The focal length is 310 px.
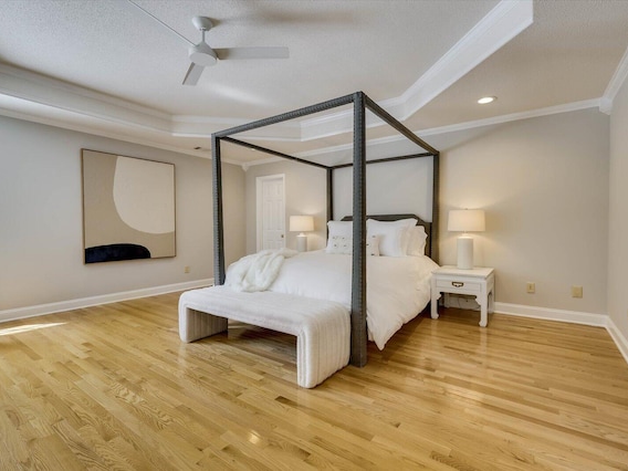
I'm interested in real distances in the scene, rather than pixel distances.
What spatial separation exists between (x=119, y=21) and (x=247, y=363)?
277 cm

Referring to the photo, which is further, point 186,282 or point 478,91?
point 186,282

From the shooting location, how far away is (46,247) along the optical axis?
3.92m

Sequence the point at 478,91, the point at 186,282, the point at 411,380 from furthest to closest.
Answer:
the point at 186,282
the point at 478,91
the point at 411,380

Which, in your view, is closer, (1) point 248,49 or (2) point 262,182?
(1) point 248,49

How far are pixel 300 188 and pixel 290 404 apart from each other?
13.7ft

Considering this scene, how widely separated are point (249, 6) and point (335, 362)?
8.52ft

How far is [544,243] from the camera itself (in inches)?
136

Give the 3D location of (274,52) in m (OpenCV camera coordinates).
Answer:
(-0.28, -1.29, 2.18)

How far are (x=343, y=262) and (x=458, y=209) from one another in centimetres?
176

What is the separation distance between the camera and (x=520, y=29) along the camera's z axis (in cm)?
201

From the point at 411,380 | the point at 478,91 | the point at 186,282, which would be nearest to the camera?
the point at 411,380

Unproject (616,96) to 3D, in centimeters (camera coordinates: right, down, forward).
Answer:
(280, -129, 285)

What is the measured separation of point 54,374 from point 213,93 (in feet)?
10.0

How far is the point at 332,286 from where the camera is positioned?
8.47 feet

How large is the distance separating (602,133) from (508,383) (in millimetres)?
2846

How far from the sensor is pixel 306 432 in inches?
63.6

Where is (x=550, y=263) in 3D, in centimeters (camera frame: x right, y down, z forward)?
(264, 32, 344)

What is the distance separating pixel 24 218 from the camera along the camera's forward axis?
3.74 metres

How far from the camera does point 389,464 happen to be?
1.38 m

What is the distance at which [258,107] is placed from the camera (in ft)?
13.3

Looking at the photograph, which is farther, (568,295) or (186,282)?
(186,282)

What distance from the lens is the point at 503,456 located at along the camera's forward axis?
1423 mm
